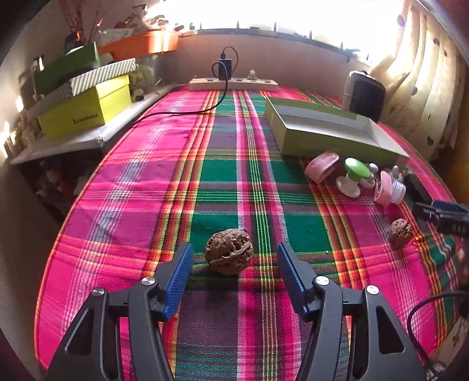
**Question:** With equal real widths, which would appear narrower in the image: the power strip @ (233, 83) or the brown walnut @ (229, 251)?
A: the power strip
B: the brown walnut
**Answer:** A

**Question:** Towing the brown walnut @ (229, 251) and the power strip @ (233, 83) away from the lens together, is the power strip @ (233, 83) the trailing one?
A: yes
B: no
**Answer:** B

